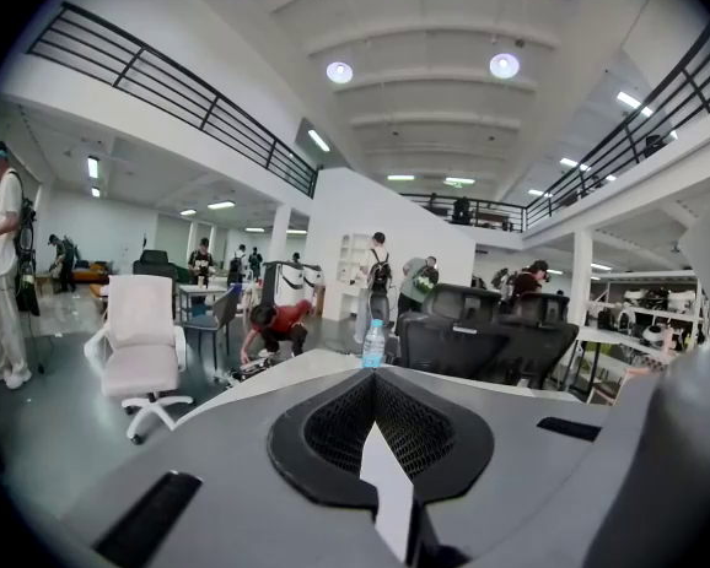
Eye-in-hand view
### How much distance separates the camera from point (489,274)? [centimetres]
431.6 cm.

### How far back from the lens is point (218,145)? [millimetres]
Roughly 2096 mm from the viewpoint.

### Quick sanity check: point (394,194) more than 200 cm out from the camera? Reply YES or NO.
YES

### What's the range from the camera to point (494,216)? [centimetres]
About 422.9 cm.

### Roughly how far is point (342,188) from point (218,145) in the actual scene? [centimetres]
Close to 262.9 cm.

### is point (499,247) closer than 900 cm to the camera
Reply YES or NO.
YES

